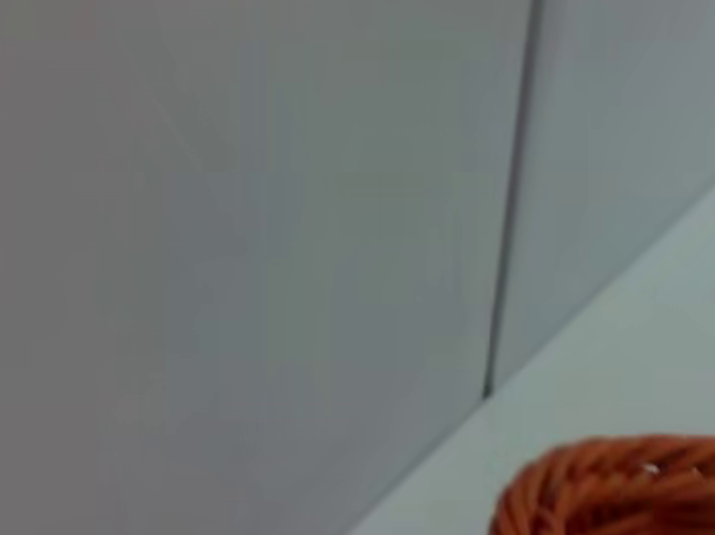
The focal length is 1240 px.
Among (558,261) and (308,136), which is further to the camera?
(558,261)

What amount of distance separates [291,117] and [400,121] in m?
0.040

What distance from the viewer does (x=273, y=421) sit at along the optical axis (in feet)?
0.947

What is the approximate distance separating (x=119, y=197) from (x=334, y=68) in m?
0.056

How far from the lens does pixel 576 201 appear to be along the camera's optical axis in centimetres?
37.7

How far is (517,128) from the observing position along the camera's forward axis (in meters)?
0.323

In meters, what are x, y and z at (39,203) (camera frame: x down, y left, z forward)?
(-0.010, 0.050, 0.198)

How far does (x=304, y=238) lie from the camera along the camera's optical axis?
0.868 feet

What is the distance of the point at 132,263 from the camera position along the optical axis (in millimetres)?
223

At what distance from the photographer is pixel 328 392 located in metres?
0.305

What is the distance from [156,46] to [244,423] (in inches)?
4.10

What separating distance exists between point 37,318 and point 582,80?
7.24 inches

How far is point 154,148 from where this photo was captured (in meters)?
0.214

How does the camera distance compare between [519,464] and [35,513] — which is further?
[519,464]

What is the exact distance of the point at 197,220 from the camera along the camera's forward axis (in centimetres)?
23.2

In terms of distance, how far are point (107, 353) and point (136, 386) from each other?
14 mm

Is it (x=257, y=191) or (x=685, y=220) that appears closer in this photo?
(x=257, y=191)

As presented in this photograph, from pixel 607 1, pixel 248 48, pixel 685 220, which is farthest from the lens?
pixel 685 220

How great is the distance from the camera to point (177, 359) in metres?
0.247

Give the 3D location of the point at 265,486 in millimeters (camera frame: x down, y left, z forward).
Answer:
(53, 22, 300)

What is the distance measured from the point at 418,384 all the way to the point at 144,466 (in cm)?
10.9

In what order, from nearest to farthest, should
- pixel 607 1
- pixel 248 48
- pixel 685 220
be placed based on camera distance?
pixel 248 48 → pixel 607 1 → pixel 685 220

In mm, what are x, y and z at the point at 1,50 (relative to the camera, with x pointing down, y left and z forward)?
(-31, 51, 179)
